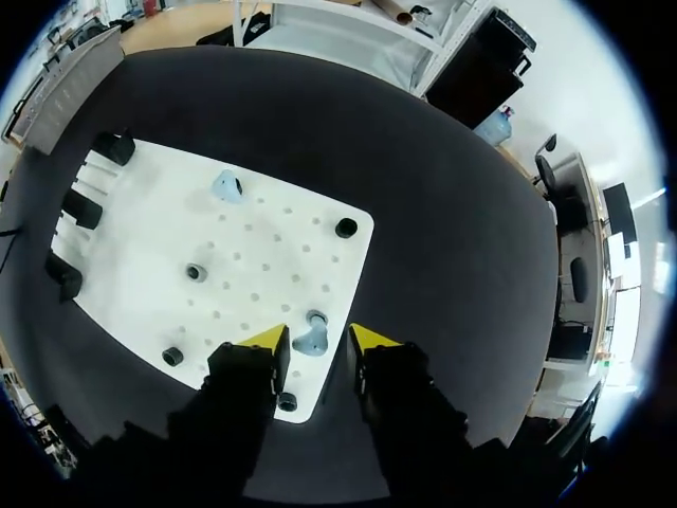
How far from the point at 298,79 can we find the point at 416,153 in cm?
14.2

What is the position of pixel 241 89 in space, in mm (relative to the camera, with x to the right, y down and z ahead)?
(-82, -154, 168)

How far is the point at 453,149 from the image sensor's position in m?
0.204

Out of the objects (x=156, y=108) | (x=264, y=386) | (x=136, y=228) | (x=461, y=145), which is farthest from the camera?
(x=461, y=145)

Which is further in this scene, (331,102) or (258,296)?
(331,102)

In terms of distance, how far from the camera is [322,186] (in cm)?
16.2

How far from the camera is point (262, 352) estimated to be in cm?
8.8

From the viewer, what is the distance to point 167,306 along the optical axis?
0.119m

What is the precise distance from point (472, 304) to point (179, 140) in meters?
0.300

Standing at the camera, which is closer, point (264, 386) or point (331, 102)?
point (264, 386)

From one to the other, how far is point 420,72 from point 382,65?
0.885 feet

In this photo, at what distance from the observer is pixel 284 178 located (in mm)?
158

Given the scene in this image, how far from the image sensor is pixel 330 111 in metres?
0.180

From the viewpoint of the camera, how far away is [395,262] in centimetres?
16.1

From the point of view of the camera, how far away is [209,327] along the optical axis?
0.123m

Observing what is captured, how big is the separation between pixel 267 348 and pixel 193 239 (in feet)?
0.294

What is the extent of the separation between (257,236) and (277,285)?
34 mm

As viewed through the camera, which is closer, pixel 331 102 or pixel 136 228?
pixel 136 228

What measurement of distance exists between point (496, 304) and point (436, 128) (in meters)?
0.203

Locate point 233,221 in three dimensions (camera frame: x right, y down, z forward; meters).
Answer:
(-0.061, -0.017, 0.139)

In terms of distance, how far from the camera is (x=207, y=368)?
0.117m

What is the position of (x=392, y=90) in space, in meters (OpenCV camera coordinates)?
(0.079, -0.183, 0.206)

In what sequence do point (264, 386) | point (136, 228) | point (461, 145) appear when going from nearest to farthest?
point (264, 386) < point (136, 228) < point (461, 145)
